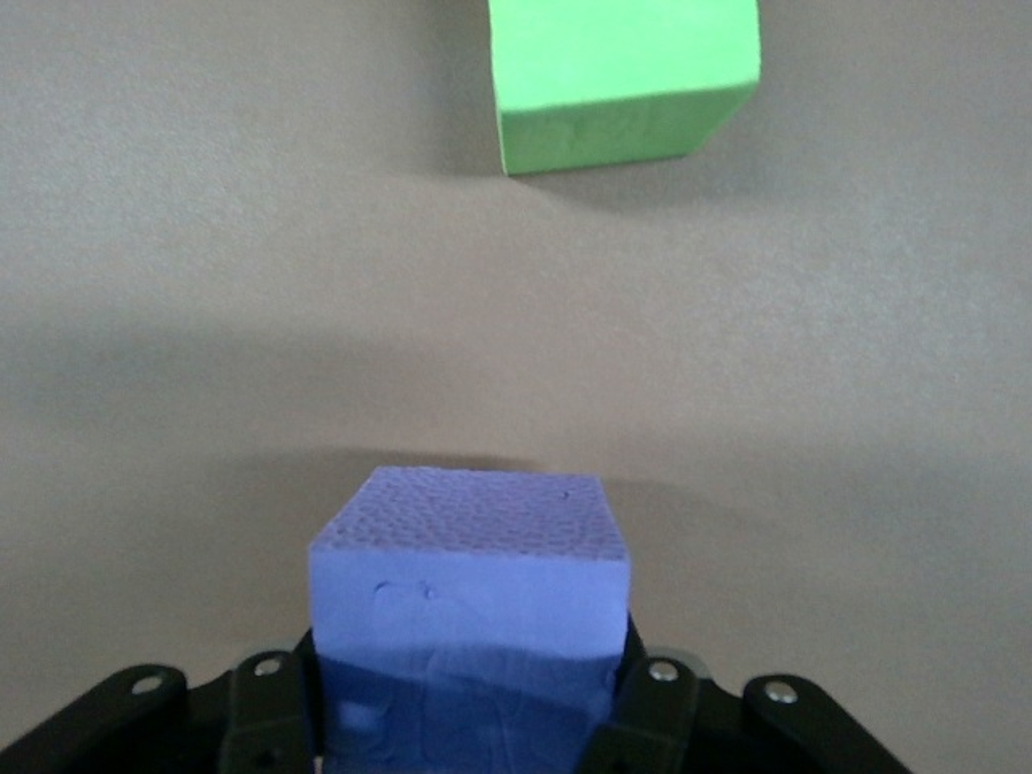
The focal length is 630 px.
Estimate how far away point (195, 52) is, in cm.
18.8
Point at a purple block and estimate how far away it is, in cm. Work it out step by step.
Position in the image: (471, 589)
Edge pixels: (313, 620), (626, 620)
Size in the image = 626 - 313 = 313 px
Physical size ~ 5.6 cm
Depth = focal length * physical size / size in the image = 630 * 5.6 / 313 = 11.3 cm
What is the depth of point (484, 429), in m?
0.201
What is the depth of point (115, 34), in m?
0.188
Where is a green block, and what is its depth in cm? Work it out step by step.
Position in the image: (603, 81)
Edge pixels: (495, 87), (755, 87)
Size in the image = 755 - 495 = 260 px
Physical size ~ 5.7 cm
Depth = focal length * physical size / size in the image = 630 * 5.7 / 260 = 13.8 cm
